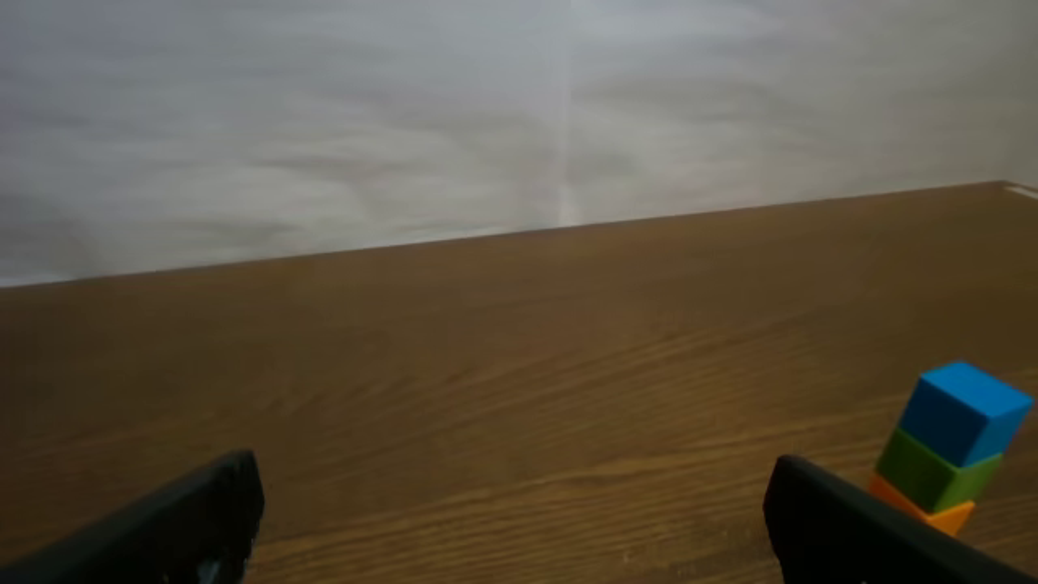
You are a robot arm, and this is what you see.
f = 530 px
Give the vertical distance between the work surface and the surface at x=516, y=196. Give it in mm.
47
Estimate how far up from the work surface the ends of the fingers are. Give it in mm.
182
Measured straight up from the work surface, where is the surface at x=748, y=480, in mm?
0
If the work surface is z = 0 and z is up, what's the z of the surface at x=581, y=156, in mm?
92
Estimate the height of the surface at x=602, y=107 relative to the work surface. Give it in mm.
150
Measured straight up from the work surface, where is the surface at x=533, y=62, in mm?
201
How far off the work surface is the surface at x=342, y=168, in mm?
98
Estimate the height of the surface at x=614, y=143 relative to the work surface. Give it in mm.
105
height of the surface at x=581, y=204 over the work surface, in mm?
29
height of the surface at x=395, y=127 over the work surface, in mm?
138
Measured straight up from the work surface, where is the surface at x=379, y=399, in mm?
0
